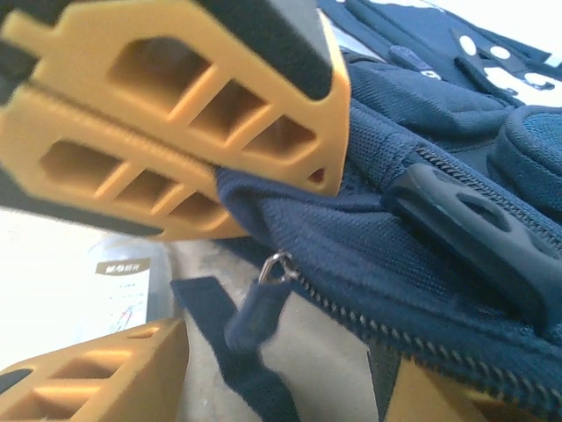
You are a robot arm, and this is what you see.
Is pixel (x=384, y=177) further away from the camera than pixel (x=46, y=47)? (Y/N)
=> Y
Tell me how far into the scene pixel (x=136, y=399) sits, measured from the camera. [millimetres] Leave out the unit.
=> 63
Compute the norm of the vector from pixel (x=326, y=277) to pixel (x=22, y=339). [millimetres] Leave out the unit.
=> 166
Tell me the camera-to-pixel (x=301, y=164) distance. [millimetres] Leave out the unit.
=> 67
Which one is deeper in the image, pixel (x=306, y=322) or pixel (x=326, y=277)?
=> pixel (x=306, y=322)
